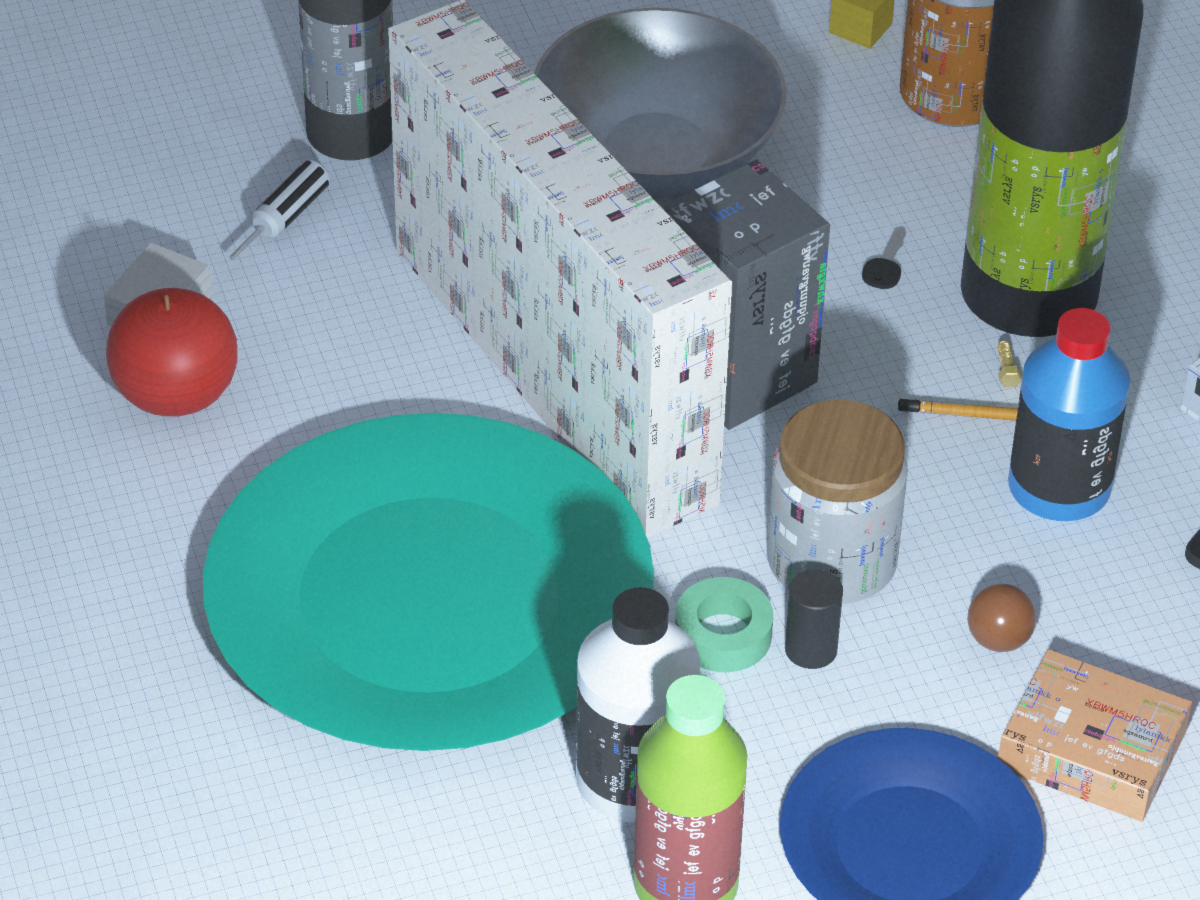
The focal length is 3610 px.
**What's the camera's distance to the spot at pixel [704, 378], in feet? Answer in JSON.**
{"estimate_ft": 7}

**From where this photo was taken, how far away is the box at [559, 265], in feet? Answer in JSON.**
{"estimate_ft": 7}

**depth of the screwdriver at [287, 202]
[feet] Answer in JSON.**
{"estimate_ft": 8}

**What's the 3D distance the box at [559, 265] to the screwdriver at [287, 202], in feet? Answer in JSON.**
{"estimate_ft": 1}

